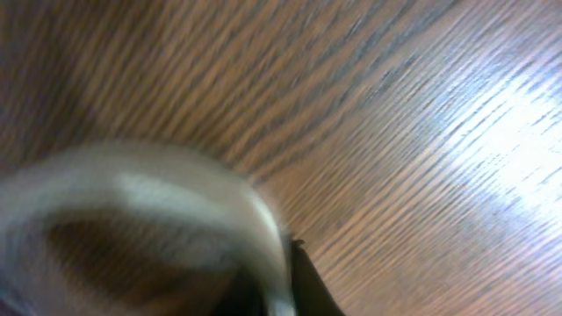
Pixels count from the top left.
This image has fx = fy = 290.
Q: Give me the range from the camera to the roll located at (x=176, y=176). Answer in a sentence.
A: Along the camera's viewing axis, the roll located at (x=176, y=176) is 9cm out.
Q: What's the range from the camera to pixel (x=130, y=217)? Answer in a sentence.
A: The distance between the camera and pixel (x=130, y=217) comes out to 10cm.
Q: Find out if pixel (x=193, y=228) is farther than 4cm from the camera
A: yes
Q: Can you estimate how far pixel (x=446, y=210) is from pixel (x=130, y=217)? Answer in a sentence.
A: Pixel (x=446, y=210) lies at a distance from pixel (x=130, y=217) of about 10cm.
